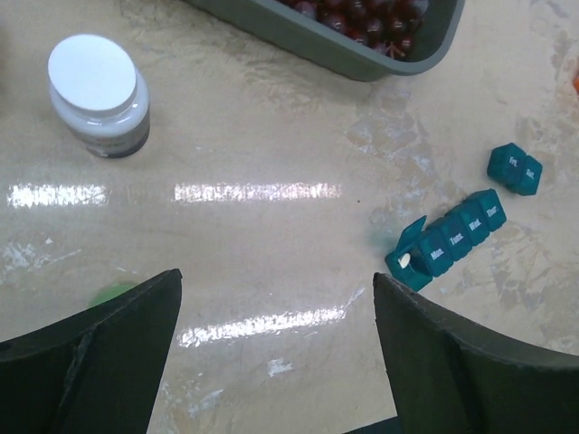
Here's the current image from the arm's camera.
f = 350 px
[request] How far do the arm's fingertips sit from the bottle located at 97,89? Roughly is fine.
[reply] around 0.13m
